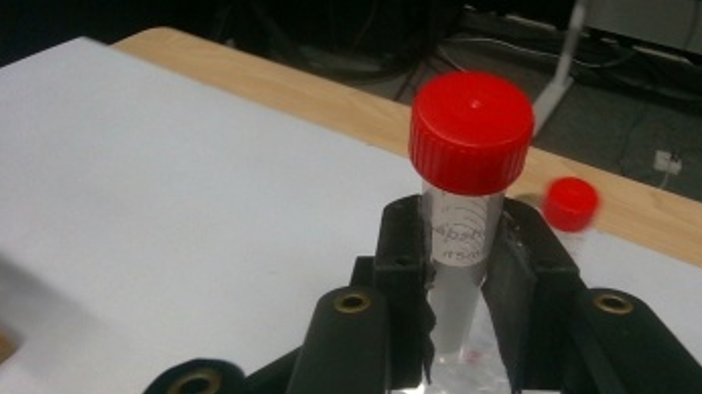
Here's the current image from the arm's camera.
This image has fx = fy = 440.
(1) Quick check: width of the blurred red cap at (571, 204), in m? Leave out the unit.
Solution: 0.020
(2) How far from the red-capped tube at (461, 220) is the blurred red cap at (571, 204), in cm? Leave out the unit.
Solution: 10.1
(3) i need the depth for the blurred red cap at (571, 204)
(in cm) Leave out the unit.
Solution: 16.2
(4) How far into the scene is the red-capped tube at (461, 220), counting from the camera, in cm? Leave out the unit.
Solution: 7.4
